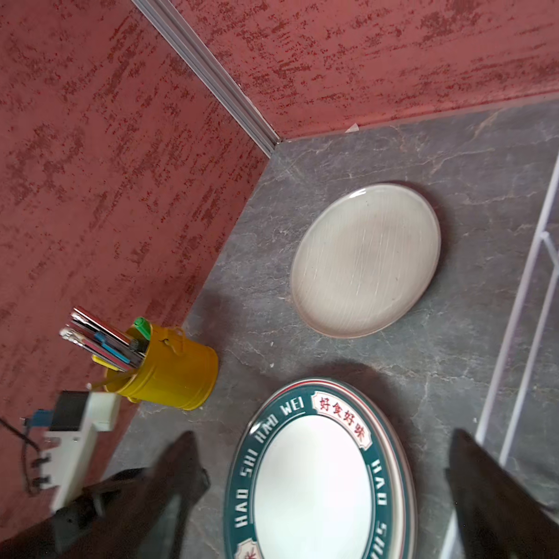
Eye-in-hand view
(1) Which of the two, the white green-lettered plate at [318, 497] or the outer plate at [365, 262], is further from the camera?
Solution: the outer plate
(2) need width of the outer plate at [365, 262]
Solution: about 8.0 inches
